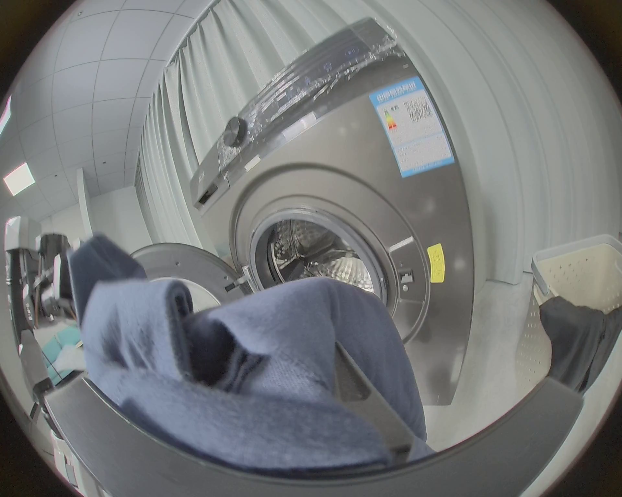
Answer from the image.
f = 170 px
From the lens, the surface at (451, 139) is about 13.4 centimetres away.
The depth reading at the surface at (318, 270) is 68.9 centimetres.
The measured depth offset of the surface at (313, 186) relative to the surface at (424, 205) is 7.3 centimetres.
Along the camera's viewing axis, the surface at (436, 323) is 22.2 centimetres out.
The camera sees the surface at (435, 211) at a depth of 17.4 centimetres.
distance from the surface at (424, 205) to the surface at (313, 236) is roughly 48.3 centimetres
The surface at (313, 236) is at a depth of 64.3 centimetres.
